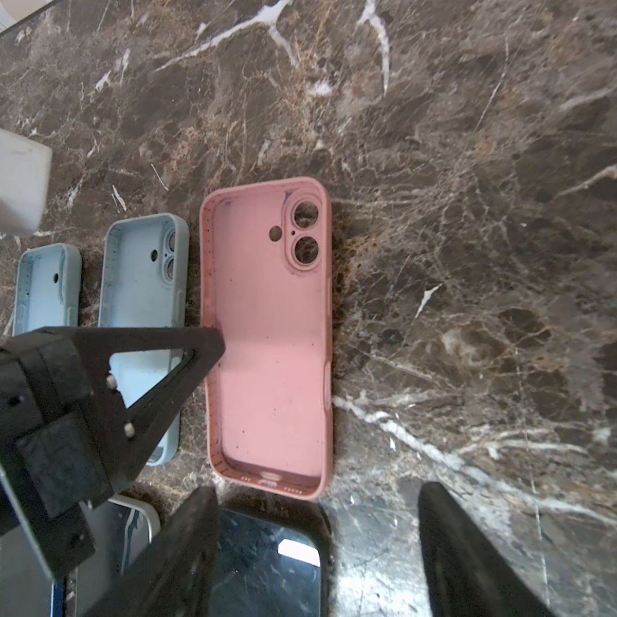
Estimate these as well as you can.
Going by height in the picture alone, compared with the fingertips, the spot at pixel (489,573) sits lower.
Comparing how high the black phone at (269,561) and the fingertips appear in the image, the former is lower.
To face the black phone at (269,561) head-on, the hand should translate 2.4 cm left and 10.4 cm down.
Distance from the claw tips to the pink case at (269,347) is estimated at 10.4 cm.
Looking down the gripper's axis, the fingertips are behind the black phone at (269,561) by 4.3 cm.
